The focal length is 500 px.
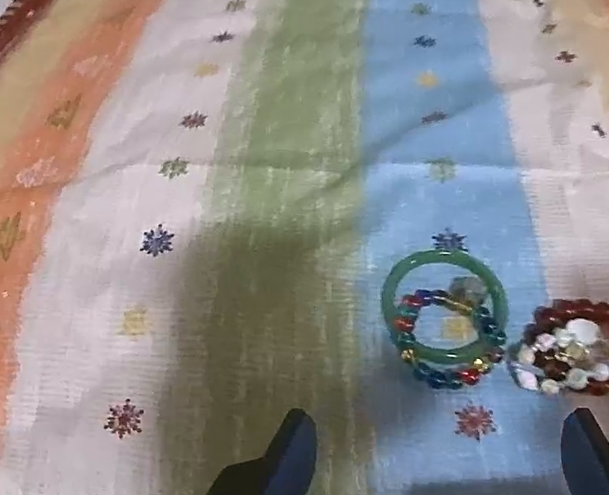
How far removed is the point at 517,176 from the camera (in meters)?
0.336

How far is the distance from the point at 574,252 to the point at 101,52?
1.523 ft

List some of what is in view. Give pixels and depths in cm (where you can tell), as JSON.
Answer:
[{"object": "multicoloured bead bracelet", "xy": [446, 320]}, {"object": "striped cloth", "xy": [281, 213], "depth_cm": 32.7}]

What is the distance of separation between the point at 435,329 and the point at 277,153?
169 mm

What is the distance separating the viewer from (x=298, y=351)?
0.271 meters

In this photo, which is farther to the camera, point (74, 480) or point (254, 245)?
point (254, 245)

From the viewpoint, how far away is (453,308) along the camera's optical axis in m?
0.282

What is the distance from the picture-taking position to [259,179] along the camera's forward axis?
345 mm

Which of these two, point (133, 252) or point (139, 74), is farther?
point (139, 74)

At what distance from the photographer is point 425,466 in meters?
0.229

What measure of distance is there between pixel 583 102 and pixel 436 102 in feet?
0.447

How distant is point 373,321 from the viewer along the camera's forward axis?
0.280 metres

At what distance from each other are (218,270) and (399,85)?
0.714ft

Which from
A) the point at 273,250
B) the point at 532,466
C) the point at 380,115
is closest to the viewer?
the point at 532,466

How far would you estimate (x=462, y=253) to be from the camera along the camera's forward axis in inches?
11.96

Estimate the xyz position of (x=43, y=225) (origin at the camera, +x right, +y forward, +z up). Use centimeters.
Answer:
(-19.2, 33.1, 1.9)

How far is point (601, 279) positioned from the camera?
0.285 m

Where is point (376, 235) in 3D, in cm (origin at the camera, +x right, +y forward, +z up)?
(4.5, 31.4, 0.8)
